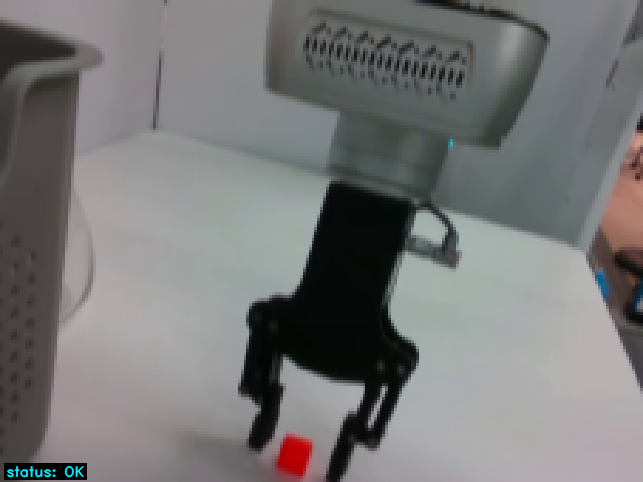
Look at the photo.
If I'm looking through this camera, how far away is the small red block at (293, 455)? 31.9 cm
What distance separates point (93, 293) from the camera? 43.2 cm
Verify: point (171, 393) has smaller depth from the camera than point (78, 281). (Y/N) Y
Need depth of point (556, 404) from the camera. 42.4 cm
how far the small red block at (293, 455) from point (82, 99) 48.6 cm
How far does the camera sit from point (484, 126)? 22.3 cm
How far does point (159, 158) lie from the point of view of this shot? 71.9 cm
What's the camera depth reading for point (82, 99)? 65.2 cm
